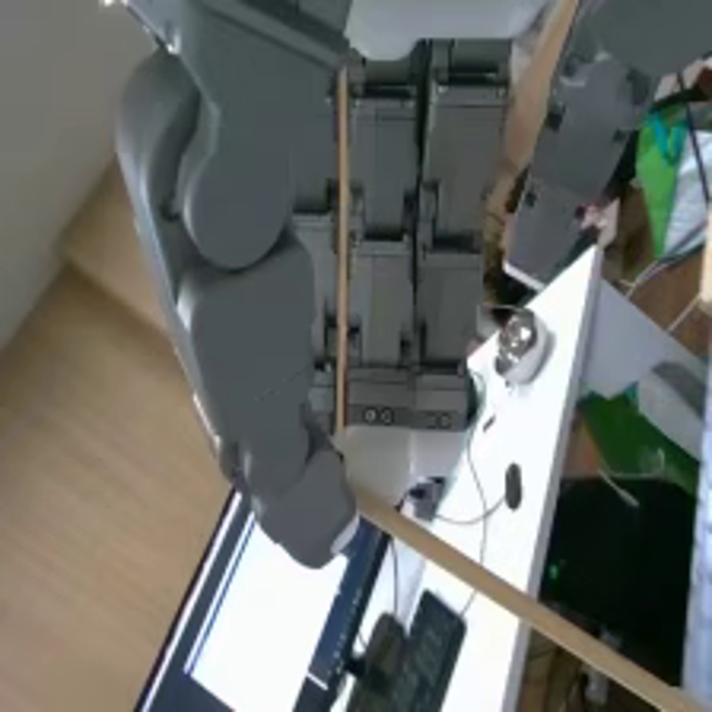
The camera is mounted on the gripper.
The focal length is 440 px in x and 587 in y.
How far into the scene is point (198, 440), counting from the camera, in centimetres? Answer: Depth: 253.7 centimetres.
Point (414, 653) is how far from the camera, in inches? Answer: Point (414, 653) sits about 29.1 inches away.
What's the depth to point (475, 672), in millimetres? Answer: Estimated at 596 millimetres.
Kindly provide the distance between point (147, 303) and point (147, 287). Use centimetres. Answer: About 7.4 centimetres, straight-line.
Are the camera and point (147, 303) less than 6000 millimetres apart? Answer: yes
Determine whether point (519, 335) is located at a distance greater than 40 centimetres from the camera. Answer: yes
